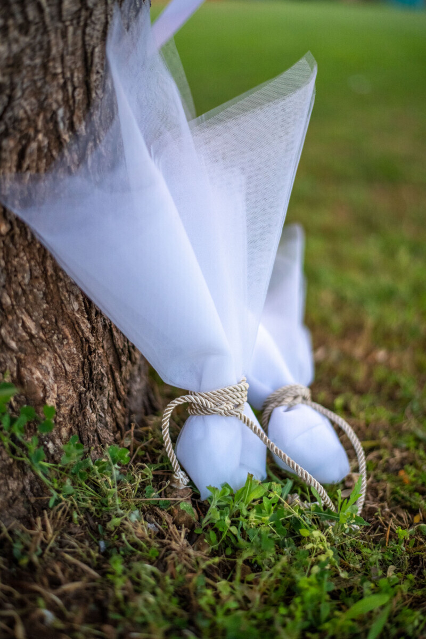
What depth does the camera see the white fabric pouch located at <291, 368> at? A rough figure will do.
Looks like 20 inches.
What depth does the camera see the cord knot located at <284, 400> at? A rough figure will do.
Looks like 18 inches.
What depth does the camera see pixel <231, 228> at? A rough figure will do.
Looks like 17 inches.
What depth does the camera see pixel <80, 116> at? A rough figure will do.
Looks like 15 inches.
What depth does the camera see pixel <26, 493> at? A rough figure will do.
Looks like 16 inches.
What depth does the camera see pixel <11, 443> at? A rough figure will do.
Looks like 15 inches.
